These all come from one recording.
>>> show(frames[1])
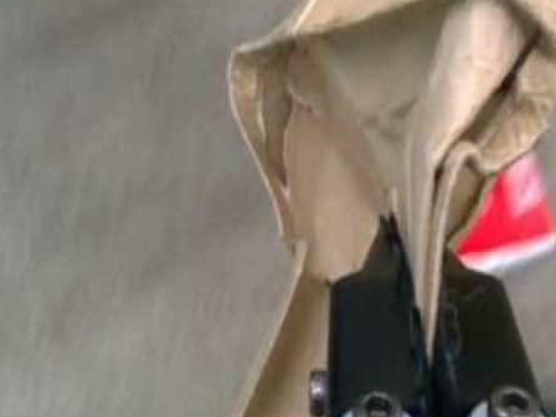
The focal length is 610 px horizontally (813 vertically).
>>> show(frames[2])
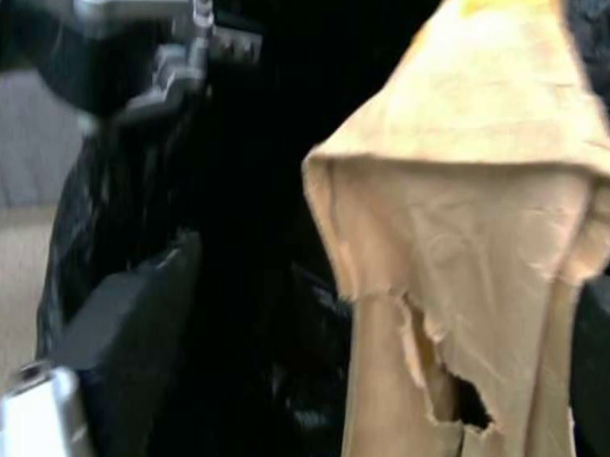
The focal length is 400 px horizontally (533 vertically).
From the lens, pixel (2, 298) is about 59.6 cm away.
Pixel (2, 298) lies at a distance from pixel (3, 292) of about 1.0 cm.
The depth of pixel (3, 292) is 60.3 cm.
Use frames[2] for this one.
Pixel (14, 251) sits 62.9 cm from the camera.
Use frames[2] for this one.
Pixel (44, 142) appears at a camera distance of 57.9 cm.
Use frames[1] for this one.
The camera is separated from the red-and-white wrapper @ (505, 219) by 48.1 cm.
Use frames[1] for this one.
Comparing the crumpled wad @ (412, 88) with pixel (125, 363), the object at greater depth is pixel (125, 363).
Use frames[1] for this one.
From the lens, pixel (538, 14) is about 11.6 cm away.
